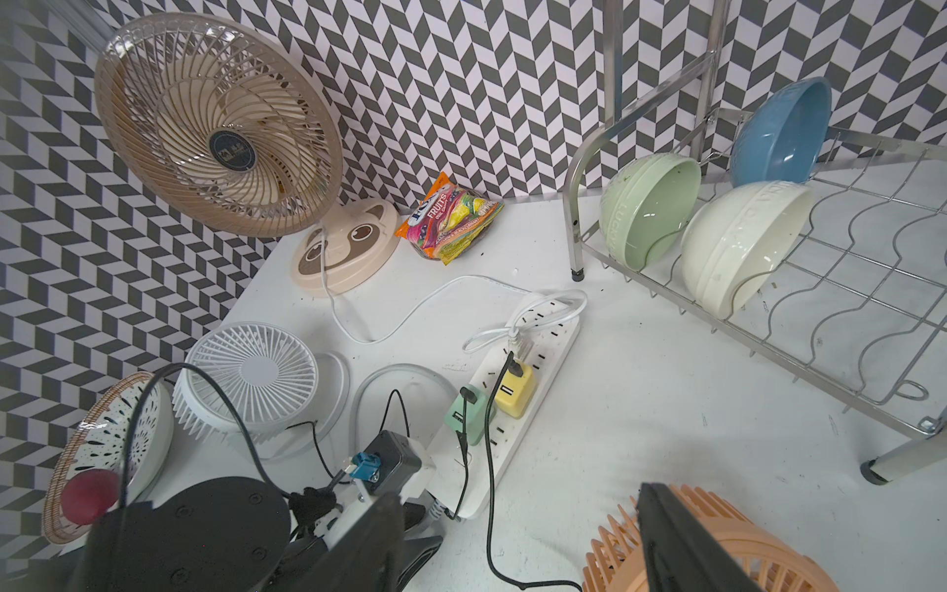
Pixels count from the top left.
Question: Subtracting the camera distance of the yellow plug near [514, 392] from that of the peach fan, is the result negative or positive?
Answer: Negative

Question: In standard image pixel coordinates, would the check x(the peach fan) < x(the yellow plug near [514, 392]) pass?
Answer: No

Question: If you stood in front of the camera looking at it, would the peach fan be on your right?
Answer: No

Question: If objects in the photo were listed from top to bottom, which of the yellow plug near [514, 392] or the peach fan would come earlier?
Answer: The yellow plug

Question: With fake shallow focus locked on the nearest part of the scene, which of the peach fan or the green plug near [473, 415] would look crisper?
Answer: The peach fan

